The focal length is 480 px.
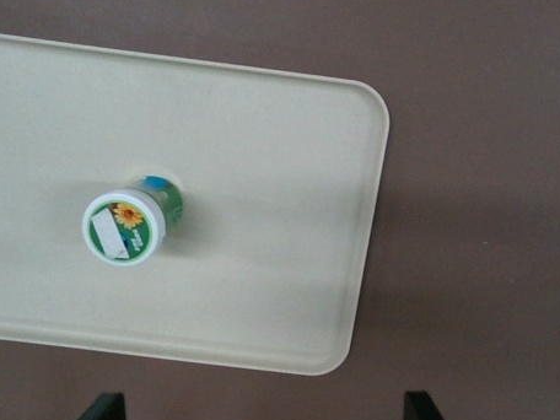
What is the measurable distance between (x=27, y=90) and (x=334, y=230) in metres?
0.280

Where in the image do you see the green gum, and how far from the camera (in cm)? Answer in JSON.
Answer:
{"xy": [125, 226], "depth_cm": 33.2}

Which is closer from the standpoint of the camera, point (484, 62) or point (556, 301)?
point (484, 62)

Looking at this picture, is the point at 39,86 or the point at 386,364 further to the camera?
the point at 386,364

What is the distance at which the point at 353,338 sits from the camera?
0.441 metres

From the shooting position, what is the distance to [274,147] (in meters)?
0.400

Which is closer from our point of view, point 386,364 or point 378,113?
point 378,113

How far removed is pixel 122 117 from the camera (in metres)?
0.399

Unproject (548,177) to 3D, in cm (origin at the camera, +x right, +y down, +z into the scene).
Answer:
(23.1, -2.8, 39.9)

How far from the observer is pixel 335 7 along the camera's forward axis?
1.227 feet

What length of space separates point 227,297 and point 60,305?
0.513ft

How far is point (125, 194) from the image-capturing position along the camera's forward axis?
32.7cm

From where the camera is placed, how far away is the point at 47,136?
40.5 cm

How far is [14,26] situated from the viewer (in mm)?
386

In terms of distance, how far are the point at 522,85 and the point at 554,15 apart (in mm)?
56

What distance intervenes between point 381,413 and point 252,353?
14.5 cm

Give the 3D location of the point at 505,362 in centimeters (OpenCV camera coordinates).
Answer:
(21.9, 14.8, 44.2)

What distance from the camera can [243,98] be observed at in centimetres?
39.2
